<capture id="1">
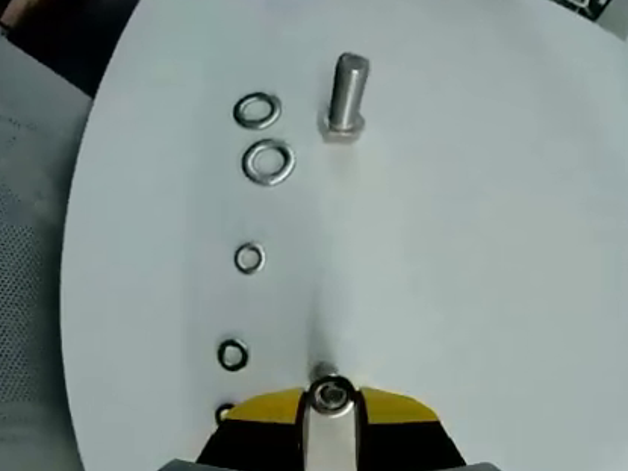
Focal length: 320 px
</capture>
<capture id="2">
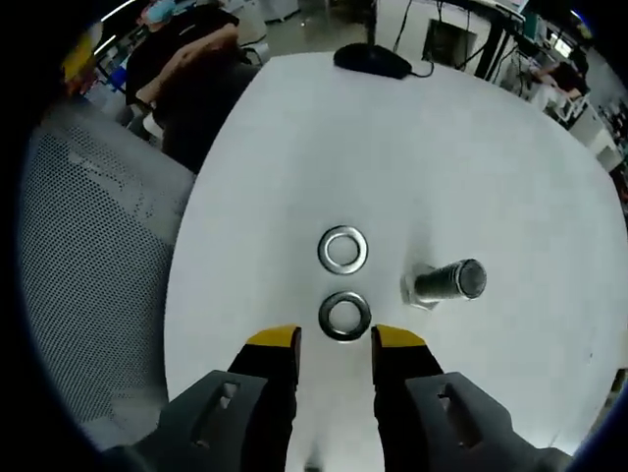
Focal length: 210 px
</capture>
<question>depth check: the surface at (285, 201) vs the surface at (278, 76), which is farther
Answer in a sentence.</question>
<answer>That's the surface at (278, 76).</answer>
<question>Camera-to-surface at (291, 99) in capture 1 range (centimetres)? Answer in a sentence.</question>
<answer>I'd say 23.4 centimeters.</answer>
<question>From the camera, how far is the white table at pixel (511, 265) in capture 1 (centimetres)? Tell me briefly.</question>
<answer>Around 19.9 centimeters.</answer>
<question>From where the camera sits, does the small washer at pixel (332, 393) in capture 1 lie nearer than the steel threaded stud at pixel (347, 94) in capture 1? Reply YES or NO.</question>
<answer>YES</answer>
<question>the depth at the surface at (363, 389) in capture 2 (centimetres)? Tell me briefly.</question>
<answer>Close to 11.8 centimeters.</answer>
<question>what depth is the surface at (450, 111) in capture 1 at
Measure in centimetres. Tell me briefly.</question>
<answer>Roughly 23.8 centimeters.</answer>
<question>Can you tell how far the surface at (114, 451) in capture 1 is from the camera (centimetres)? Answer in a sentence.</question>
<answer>The camera is 15.0 centimeters from the surface at (114, 451) in capture 1.</answer>
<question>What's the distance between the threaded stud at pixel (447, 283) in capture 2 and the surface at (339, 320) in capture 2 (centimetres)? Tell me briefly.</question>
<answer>About 8.0 centimeters apart.</answer>
